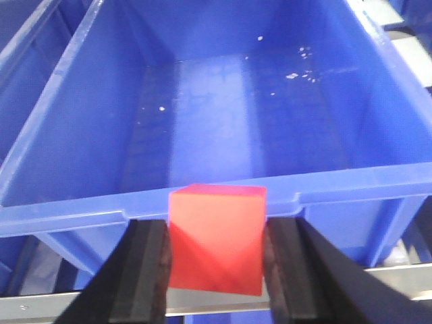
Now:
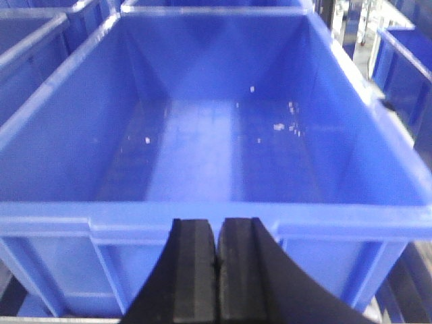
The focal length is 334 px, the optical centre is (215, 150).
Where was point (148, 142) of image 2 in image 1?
[162, 111]
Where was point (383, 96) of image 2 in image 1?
[401, 21]
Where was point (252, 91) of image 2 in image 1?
[260, 40]
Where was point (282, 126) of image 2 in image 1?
[295, 76]
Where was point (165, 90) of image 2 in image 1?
[171, 53]
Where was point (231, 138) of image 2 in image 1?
[244, 95]
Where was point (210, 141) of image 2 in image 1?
[224, 101]
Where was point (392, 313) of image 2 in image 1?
[419, 249]
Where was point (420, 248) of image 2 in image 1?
out of view
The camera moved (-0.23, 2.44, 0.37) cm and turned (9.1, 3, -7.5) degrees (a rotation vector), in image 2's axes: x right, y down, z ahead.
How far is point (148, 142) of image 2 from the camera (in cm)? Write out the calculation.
In image 1: (162, 111)
Lens distortion: small
Corrected for the turn = (162, 111) rotated by (-9.1, -3, 7.5) degrees = (146, 156)
Parallax in y = 156 - 142 = 14 px
Pixels from centre = 156 - 150 = 6 px
Depth = (focal length * move down - pixels from centre * move ahead) / parallax = (334 * 2.44 - 6 * 0.37) / 14 = (814.96 - 2.22) / 14 = 812.74 / 14 = 58.1 cm
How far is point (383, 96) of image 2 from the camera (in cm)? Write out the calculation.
In image 1: (401, 21)
Lens distortion: small
Corrected for the turn = (401, 21) rotated by (-9.1, -3, 7.5) degrees = (383, 103)
Parallax in y = 103 - 96 = 7 px, too small to triangulate
Estimated depth: about 110.4 cm
